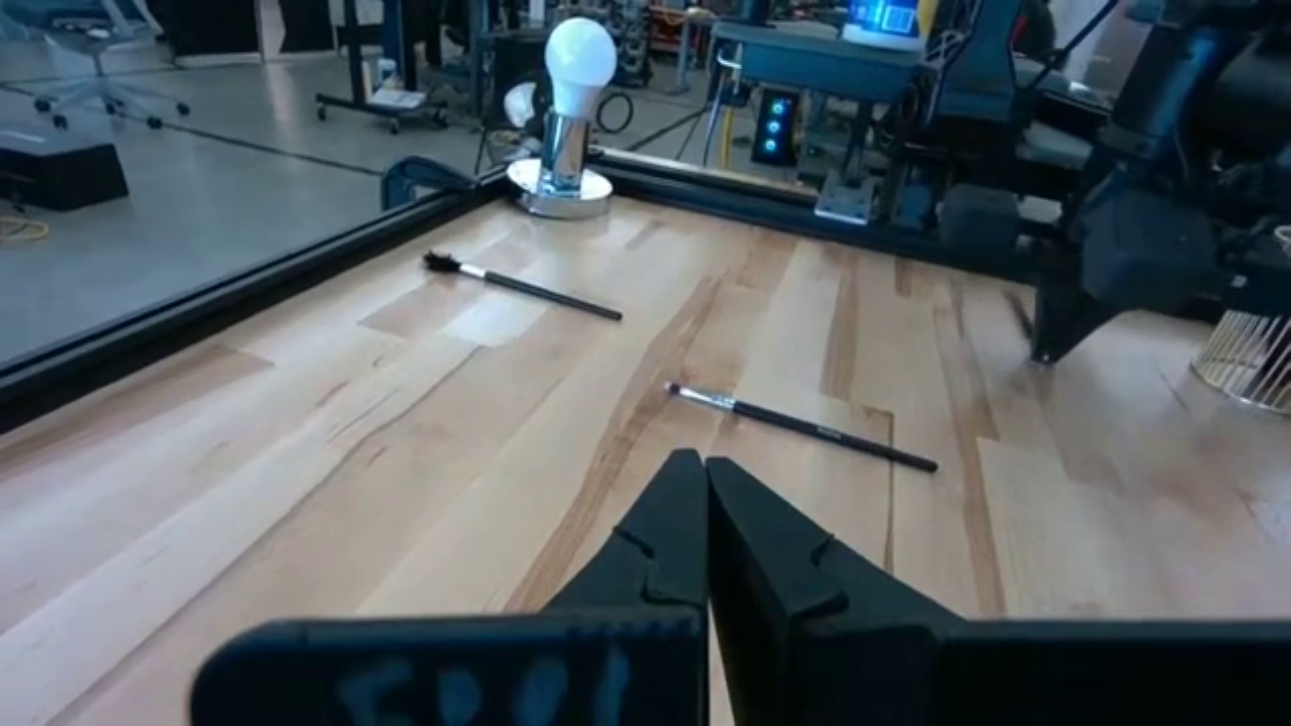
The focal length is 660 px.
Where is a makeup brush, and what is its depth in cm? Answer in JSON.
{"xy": [440, 263], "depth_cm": 45.4}
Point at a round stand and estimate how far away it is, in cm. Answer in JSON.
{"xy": [590, 204], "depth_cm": 57.7}
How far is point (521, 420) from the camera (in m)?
0.321
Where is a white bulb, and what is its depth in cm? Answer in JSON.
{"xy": [579, 51], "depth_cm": 52.4}
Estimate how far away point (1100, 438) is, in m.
0.366
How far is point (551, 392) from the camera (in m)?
0.345
